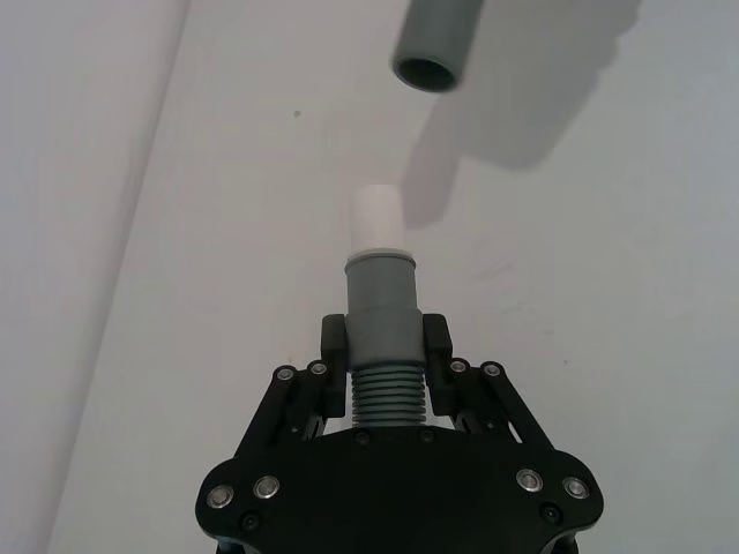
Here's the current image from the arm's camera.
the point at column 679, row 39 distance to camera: 20.3 centimeters.
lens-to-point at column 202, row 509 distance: 9.1 centimeters.
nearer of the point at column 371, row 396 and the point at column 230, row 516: The point at column 230, row 516.
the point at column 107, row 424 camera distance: 24.5 centimeters.
